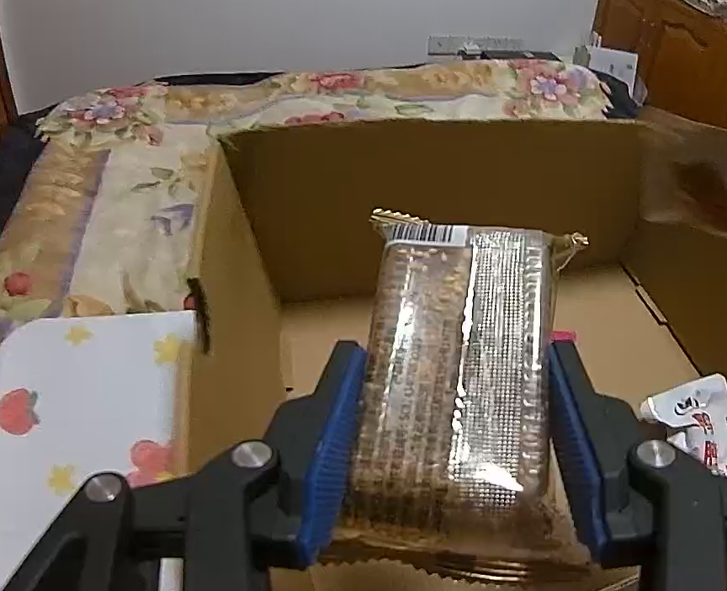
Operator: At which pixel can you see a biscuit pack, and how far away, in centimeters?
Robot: <454, 363>, 11 cm
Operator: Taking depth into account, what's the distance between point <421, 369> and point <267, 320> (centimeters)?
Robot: 20 cm
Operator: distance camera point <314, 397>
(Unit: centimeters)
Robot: 10 cm
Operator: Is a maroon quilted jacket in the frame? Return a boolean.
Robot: False
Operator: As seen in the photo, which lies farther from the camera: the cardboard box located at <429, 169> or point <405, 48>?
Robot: Point <405, 48>
